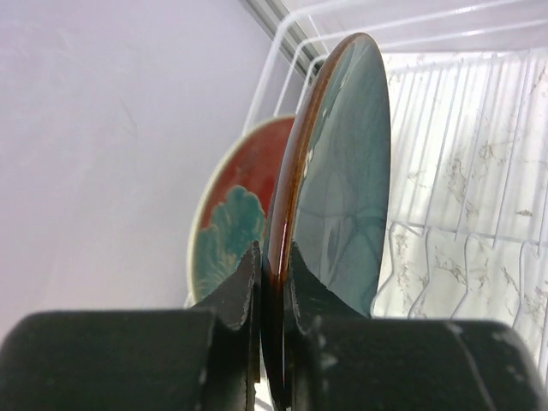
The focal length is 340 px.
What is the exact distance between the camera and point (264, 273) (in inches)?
4.08

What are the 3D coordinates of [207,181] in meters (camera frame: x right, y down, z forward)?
(-0.097, -0.034, 0.456)

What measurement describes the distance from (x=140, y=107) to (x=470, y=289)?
38.0 centimetres

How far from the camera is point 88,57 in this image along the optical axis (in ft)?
1.027

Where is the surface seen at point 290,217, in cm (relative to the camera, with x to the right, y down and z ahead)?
(0.4, 0.3, 10.3)

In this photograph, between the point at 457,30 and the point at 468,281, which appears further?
the point at 457,30

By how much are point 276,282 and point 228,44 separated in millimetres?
402

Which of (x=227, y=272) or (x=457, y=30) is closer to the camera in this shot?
(x=227, y=272)

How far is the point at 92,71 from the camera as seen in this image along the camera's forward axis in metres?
0.319

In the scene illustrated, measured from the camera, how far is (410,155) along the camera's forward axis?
0.381m

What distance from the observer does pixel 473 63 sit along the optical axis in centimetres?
37.2

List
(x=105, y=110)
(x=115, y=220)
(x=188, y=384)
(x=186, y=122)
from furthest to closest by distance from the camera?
(x=186, y=122) > (x=115, y=220) > (x=105, y=110) > (x=188, y=384)

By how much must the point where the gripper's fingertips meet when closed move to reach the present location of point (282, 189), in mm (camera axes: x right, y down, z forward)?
(3, -24, -42)

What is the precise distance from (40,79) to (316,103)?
0.293m

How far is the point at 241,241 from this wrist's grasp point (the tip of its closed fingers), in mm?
111

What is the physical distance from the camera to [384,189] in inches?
10.20

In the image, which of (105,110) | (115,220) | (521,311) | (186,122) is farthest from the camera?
(186,122)

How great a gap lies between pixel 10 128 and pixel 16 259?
0.121m

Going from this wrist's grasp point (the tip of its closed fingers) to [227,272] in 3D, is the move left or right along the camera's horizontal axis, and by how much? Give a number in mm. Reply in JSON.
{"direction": "left", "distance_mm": 36}

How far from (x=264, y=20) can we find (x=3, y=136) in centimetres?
32.9

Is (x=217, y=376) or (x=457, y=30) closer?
(x=217, y=376)

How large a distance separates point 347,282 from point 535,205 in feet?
0.684

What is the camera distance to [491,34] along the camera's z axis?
1.119 feet

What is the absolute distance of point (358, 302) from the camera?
0.783ft

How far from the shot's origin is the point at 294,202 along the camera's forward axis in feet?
0.341

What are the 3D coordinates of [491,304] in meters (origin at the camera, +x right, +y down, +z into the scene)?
(0.189, 0.087, 0.295)

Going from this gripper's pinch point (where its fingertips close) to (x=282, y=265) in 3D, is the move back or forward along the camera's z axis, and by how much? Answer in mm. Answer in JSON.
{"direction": "back", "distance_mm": 43}
